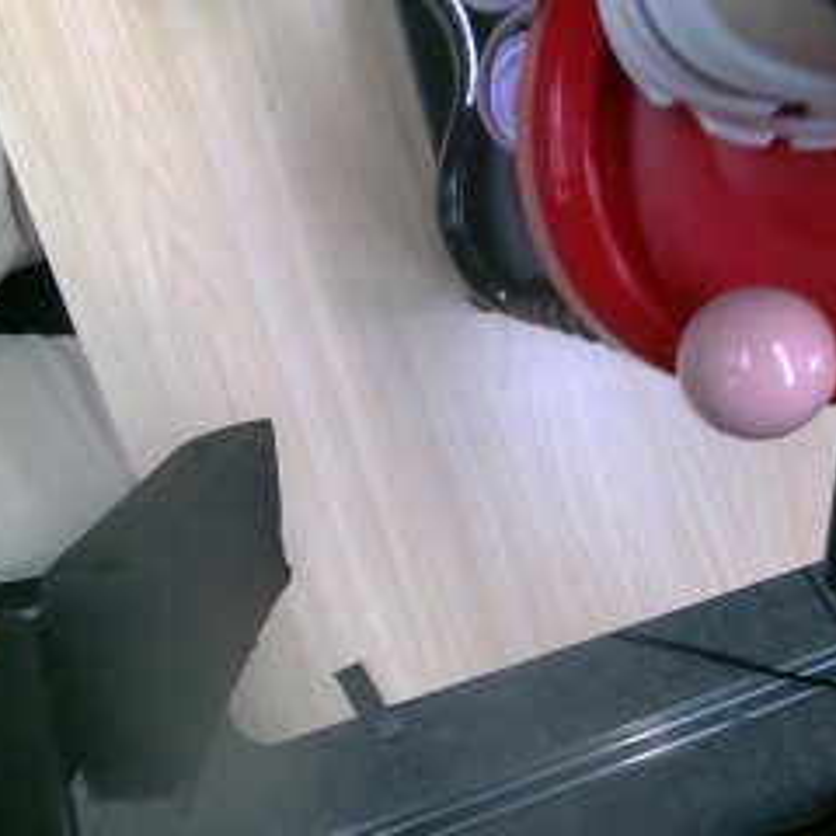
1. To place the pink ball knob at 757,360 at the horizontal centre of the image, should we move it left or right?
left
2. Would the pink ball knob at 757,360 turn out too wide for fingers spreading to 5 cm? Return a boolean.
False
